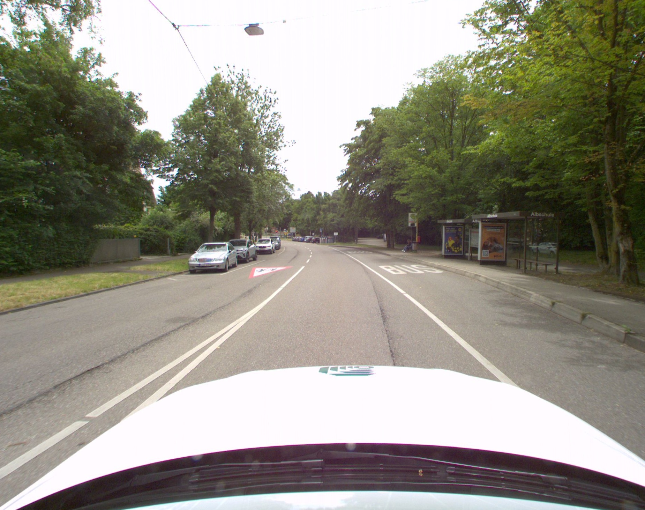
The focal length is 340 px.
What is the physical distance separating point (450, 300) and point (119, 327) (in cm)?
685

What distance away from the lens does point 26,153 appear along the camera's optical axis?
1341 cm

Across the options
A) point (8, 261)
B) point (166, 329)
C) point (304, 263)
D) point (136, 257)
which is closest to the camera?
point (166, 329)

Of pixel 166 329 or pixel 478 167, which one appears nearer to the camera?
pixel 166 329

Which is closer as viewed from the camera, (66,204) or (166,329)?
(166,329)

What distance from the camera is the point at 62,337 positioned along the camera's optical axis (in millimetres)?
5931

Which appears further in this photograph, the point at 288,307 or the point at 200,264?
the point at 200,264

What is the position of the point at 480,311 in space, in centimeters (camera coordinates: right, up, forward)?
(319, -111, 666)

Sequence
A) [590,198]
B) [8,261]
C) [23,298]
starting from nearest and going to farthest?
[23,298] → [590,198] → [8,261]

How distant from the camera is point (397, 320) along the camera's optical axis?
20.4 feet

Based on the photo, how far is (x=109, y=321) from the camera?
23.2ft

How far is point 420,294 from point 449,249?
14136mm

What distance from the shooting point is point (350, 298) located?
847 cm

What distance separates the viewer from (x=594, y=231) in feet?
35.7

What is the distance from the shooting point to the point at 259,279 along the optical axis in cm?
1279

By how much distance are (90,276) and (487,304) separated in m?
12.9

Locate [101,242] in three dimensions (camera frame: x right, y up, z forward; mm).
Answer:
(-11029, 641, 17767)

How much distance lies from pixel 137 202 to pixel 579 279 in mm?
20758

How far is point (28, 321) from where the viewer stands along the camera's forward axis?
7249 mm

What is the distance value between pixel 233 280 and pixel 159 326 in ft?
20.5

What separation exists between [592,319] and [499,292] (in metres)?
3.56

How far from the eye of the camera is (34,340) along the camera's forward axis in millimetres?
5825

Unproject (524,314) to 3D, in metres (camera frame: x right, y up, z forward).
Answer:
(3.91, -1.13, 6.36)
